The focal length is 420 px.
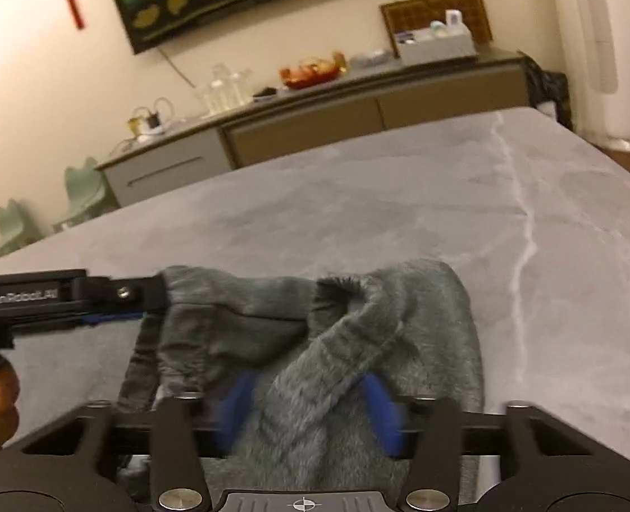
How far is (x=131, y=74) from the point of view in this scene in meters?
1.73

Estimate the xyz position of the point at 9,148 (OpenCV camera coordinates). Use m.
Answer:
(-1.783, -0.689, 1.928)

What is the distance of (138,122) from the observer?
1.82 meters

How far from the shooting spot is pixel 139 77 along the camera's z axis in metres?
1.74

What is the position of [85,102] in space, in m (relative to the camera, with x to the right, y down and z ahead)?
(-1.150, -0.810, 1.796)

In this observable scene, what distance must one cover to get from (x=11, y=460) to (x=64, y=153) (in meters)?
2.36

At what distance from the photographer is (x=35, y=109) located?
5.955 feet

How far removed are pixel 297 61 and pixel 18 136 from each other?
163.0 cm

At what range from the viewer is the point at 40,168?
198.5 centimetres

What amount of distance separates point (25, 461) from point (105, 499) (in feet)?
0.07

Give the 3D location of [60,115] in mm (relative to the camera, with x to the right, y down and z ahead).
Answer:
(-1329, -781, 1832)

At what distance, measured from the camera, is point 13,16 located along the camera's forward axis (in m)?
1.54

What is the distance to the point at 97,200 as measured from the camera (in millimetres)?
1903

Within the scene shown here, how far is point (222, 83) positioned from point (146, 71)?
0.40 metres

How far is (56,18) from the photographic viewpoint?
1573 mm

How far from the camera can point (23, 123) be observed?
185.2 cm
